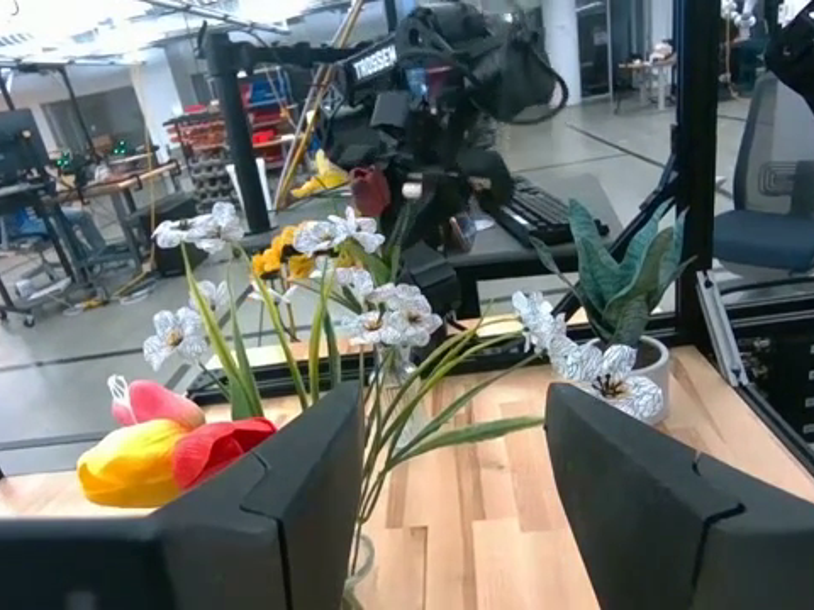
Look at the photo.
(1) aligned with the yellow tulip seen at (x=124, y=468) within 2 inches?
Options: No | Yes
Solution: No
(2) From the jaws, how far left or right is the bloom seen at (x=182, y=331)?
Options: 5.5 inches right | 5.5 inches left
Solution: 5.5 inches left
(3) How much more must the gripper move forward for its fingers to be level with the yellow tulip seen at (x=124, y=468)?
Options: 4.1 inches | 2.5 inches
Solution: 2.5 inches
